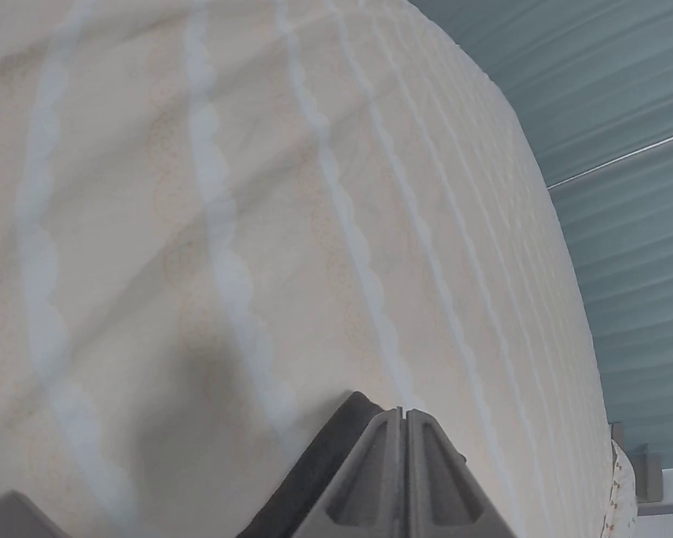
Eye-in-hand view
<question>Which is further into the scene, the spot at [383, 33] or the spot at [459, 82]?</question>
<answer>the spot at [459, 82]</answer>
<question>Now find how far the spot at [626, 202] is from the spot at [598, 315]. I need it in cm.</question>
<answer>around 55.2 centimetres</answer>
<question>Depth of the spot at [598, 315] from the viewer? I need it in cm.</question>
<answer>around 95.5 centimetres</answer>
<question>What's the depth of the spot at [524, 172] in this frame? I need it in cm.</question>
<answer>around 61.5 centimetres</answer>
<question>Which one is farther, camera-wise: the spot at [273, 183] or the spot at [626, 202]?</question>
<answer>the spot at [626, 202]</answer>
<question>what is distance between the spot at [459, 82] and the spot at [383, 33]
I need it in cm.</question>
<answer>around 25.6 centimetres</answer>
